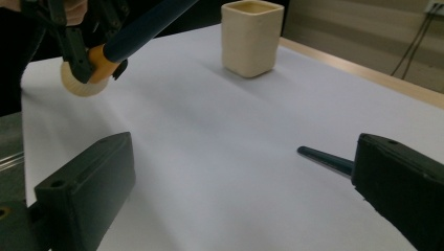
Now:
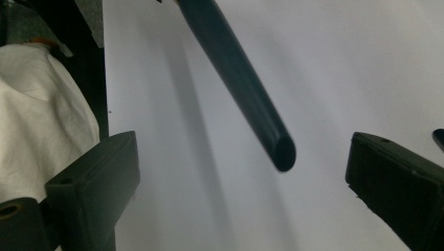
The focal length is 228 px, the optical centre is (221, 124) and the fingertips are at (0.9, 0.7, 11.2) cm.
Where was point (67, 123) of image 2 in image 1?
out of view
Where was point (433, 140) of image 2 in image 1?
[298, 154]
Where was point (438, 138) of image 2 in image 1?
[301, 152]
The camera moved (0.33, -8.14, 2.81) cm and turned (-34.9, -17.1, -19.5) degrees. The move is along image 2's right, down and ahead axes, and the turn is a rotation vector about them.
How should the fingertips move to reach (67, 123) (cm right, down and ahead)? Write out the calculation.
Match in image 1: out of view, so can't triangulate
Estimated depth ≈ 26.4 cm
Right of the camera ≈ -18.0 cm
Down from the camera ≈ -0.1 cm
Offset = (right, down, depth) - fingertips = (-18.0, -0.1, 26.4) - (0.9, 0.7, 11.2) = (-18.9, -0.8, 15.2) cm
Between the fingers? no
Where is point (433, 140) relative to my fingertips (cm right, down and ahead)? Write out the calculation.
Match in image 1: (298, 154)
Lens distortion: small
Corrected for the turn = (298, 154) rotated by (34.9, 17.1, 19.5) degrees = (404, 47)
Parallax in y = 47 - 140 = -93 px
Pixels from centre = 47 - 124 = -77 px
Depth = (focal length · move down - pixels from centre · move ahead) / parallax = (228 · (-8.14) - (-77) · 2.81) / (-93) = (-1855.92 - (-216.37)) / (-93) = -1639.55 / (-93) = 17.6 cm
Right of the camera = (x - centre x) · depth / focal length = (433 - 221) · 17.6 / 228 = 16.4 cm
Down from the camera = (y - centre y) · depth / focal length = (140 - 124) · 17.6 / 228 = 1.2 cm
Offset = (right, down, depth) - fingertips = (16.4, 1.2, 17.6) - (0.9, 0.7, 11.2) = (15.5, 0.5, 6.4) cm
Between the fingers? no
